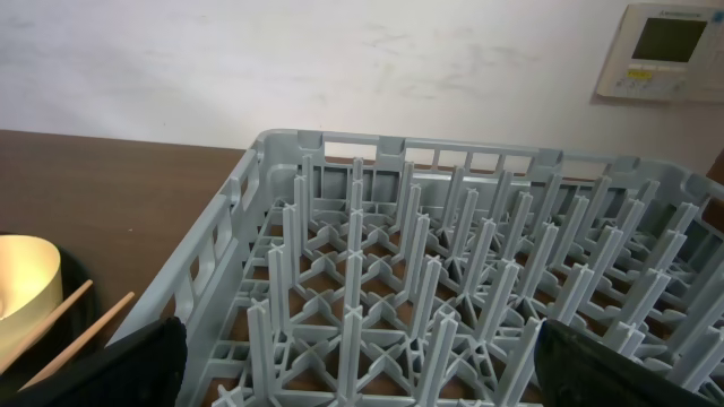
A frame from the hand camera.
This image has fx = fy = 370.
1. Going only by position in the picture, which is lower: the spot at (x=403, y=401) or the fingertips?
the spot at (x=403, y=401)
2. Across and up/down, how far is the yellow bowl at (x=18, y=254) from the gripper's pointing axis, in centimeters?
left 28.1 cm, then down 9.2 cm
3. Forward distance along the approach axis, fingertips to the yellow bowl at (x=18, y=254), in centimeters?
18.0 cm
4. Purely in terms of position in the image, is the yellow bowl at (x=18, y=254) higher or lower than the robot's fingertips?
higher
